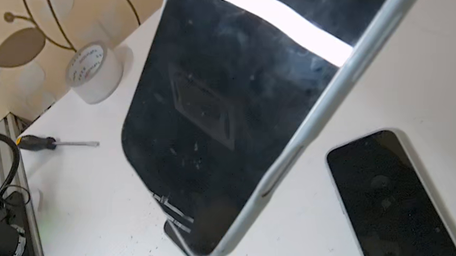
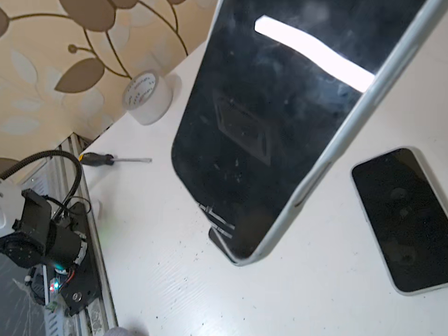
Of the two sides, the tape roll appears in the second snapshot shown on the left.
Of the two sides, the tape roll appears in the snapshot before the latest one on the left.
